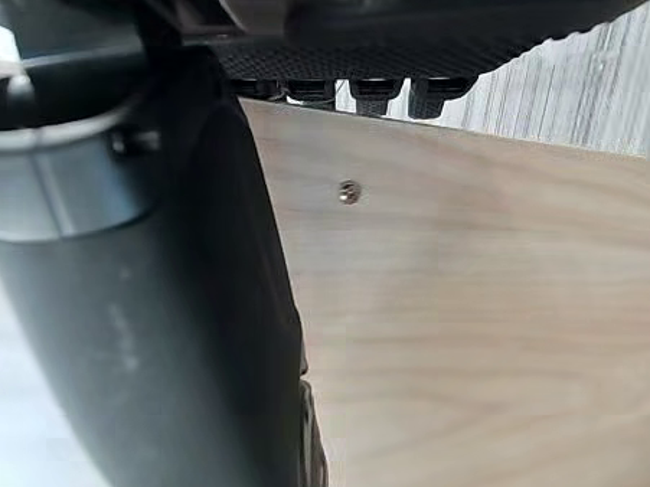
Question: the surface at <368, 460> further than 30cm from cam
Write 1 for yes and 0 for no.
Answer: 0

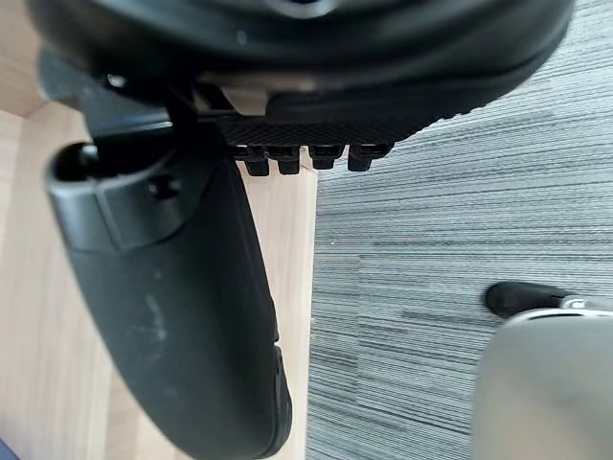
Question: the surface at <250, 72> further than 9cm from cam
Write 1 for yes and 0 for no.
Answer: 0

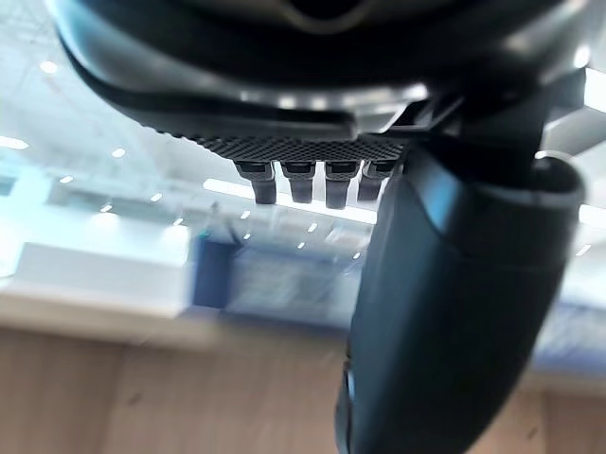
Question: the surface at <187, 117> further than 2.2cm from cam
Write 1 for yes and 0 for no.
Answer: 1

